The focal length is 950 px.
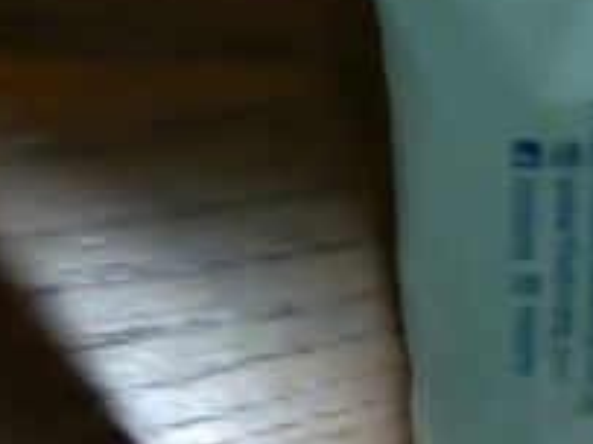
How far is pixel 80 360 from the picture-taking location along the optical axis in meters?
0.091

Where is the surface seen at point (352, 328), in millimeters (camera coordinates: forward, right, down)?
(95, 6, 11)

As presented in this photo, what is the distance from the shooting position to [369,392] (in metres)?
0.099

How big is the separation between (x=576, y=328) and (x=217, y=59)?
3.6 cm

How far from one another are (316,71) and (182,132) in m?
0.012

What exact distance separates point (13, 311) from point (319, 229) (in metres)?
0.027

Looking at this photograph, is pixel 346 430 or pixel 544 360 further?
pixel 346 430

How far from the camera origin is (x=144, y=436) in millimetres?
95

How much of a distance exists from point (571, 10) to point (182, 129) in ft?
0.111

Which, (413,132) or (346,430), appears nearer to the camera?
(413,132)

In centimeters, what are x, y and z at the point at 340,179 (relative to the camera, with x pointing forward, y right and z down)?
(8.8, 0.4, -0.4)

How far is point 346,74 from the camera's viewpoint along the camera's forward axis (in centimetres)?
8.3

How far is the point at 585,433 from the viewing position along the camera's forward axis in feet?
0.246

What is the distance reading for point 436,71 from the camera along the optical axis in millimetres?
71

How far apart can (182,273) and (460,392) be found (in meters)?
0.027

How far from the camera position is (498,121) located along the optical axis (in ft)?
0.227

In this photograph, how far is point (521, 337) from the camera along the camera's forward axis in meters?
0.074

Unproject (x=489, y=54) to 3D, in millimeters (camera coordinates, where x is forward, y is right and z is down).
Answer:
(68, 14, -12)

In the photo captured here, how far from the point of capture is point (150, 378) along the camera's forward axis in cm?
9.3

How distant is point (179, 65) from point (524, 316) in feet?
0.113
